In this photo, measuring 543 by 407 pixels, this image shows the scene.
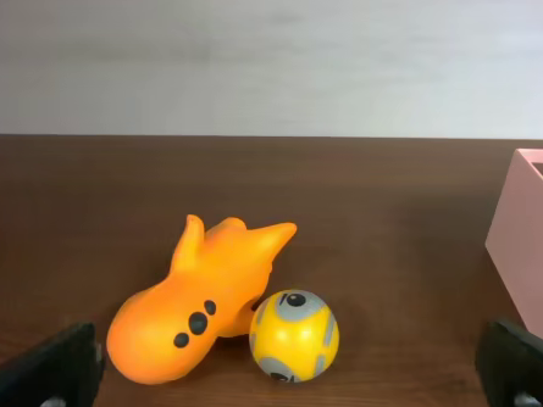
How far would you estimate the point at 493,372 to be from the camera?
86 mm

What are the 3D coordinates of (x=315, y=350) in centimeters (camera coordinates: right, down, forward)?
(2.7, 8.9, 23.8)

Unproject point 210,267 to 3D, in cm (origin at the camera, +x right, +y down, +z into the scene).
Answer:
(-4.3, 4.5, 28.4)

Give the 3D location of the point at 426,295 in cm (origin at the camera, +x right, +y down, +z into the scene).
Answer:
(12.9, 7.7, 32.3)

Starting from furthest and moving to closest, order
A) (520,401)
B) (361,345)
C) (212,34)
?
(212,34)
(361,345)
(520,401)

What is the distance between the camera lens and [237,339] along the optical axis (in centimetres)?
29.4

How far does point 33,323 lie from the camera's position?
0.32m

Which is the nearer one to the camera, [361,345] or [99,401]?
[99,401]

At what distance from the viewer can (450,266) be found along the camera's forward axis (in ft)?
1.15

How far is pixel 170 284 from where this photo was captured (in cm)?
26.7

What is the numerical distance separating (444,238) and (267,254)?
0.19 m

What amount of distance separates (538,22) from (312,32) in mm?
300

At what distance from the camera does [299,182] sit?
1.622 feet

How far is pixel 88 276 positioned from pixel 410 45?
0.48 meters

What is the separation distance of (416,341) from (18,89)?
0.66 m

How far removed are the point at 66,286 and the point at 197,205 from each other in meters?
0.16

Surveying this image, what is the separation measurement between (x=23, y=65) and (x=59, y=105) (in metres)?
0.07

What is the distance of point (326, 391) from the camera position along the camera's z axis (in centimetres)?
25.6

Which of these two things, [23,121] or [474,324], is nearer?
[474,324]

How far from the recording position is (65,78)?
0.60 meters

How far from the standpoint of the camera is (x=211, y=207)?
1.481 ft

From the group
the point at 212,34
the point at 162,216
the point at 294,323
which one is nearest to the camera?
the point at 294,323

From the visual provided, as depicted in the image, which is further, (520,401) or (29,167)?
(29,167)
